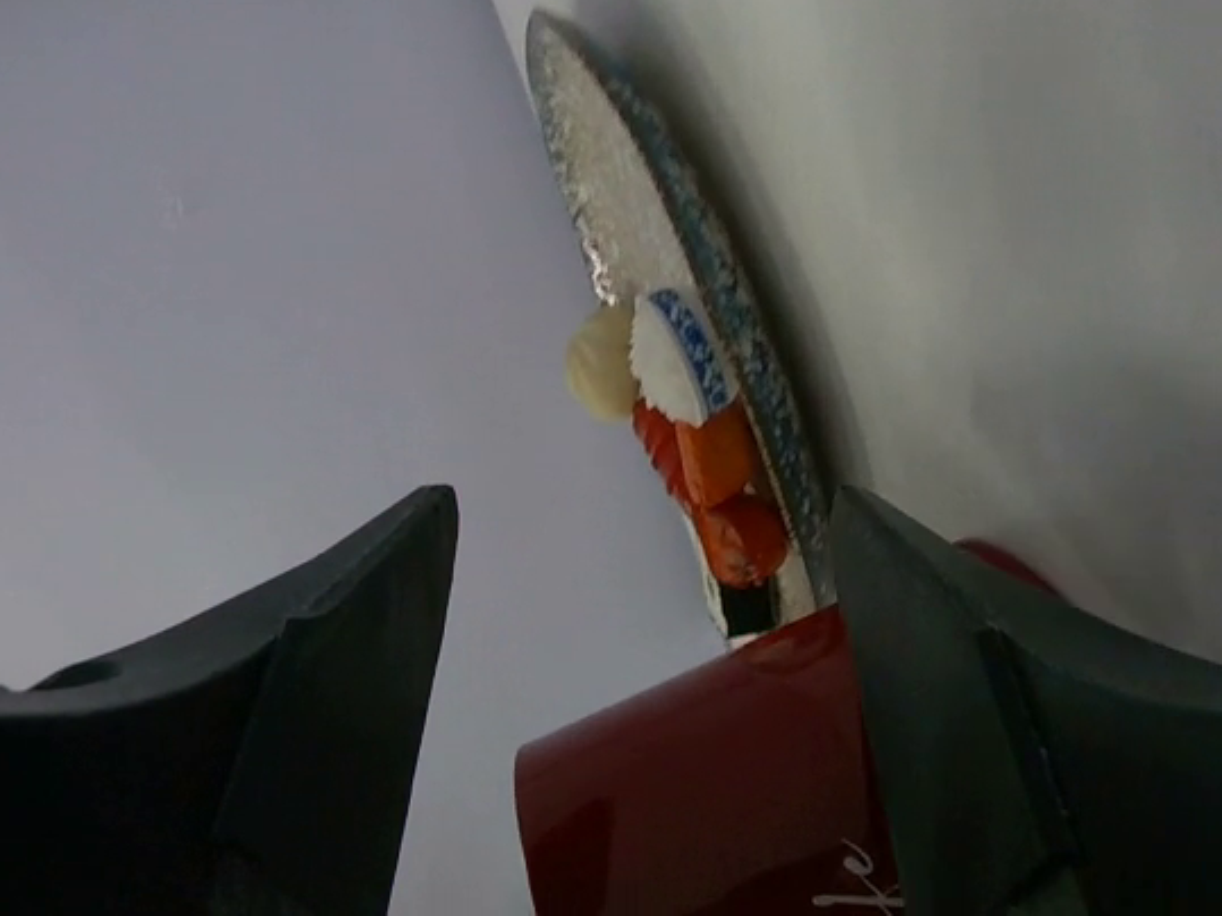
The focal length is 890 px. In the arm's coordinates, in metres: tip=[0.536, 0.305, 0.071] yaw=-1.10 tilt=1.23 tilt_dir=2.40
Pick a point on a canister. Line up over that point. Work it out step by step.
Canister: at (690, 792)
Going straight down, the gripper lands at: (952, 379)
Error right in the image ~ 0.046 m, after correcting for the viewing angle (in raw pixels, the point is left of the landing spot)
Error up in the image ~ -0.012 m
Image right, in the arm's axes = (cos(yaw), sin(yaw)) = (cos(-1.10), sin(-1.10)) = (0.454, -0.891)
Image up, in the arm's axes = (-sin(yaw), cos(yaw)) = (0.891, 0.454)
Move = error right * image right + error up * image up = 0.046 * (0.454, -0.891) + (-0.012) * (0.891, 0.454) = (0.010, -0.046) m
Goal = tip + move = (0.536, 0.305) + (0.010, -0.046) = (0.546, 0.259) m
Distance to move = sqrt(0.010**2 + (-0.046)**2) = 0.047 m
Lined up before the move (within 0.02 m)? 0.047 >= 0.02, so no
